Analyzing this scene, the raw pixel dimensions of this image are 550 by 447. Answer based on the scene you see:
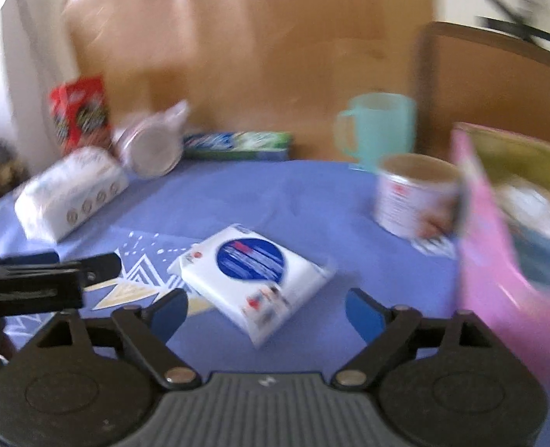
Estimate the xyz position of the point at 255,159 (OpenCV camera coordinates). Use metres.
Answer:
(-0.029, -0.097, 0.429)

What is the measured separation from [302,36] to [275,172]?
0.730ft

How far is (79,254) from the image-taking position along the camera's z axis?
0.250 meters

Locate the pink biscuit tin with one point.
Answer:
[506, 246]

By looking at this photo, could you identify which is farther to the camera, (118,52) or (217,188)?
(118,52)

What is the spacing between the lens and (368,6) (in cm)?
31.8

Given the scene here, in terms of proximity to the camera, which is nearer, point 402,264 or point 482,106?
point 402,264

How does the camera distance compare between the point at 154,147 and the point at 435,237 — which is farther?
the point at 154,147

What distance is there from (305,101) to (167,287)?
359mm

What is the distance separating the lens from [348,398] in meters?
0.050

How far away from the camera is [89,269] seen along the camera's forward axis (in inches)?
5.88

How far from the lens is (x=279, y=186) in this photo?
34.6cm

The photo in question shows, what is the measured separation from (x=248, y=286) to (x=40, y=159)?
2.444 ft

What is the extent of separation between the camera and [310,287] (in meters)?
0.189

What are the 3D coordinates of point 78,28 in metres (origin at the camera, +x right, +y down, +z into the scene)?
(-0.448, -0.453, 0.437)

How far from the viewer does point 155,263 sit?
235 mm

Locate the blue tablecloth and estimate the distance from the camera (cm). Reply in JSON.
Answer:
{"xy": [274, 192], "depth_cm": 33.0}

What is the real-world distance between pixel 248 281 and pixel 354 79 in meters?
0.355

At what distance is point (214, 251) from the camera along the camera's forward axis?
22.2cm
